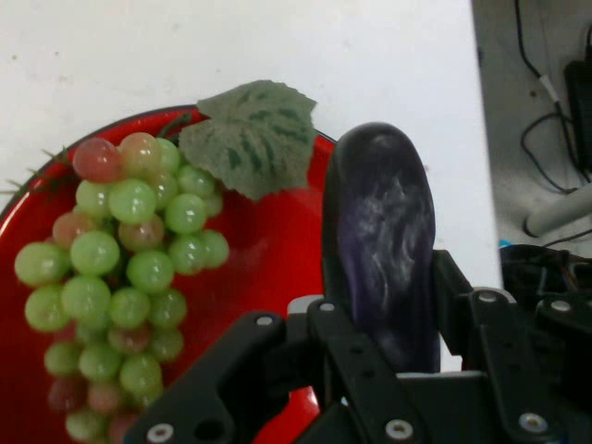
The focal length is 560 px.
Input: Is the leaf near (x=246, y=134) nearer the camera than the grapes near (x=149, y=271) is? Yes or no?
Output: no
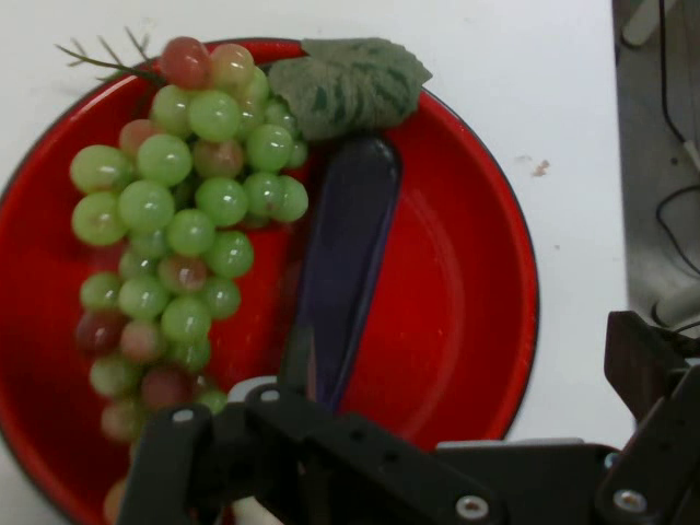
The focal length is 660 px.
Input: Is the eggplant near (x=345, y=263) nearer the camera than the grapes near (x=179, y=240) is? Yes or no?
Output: no
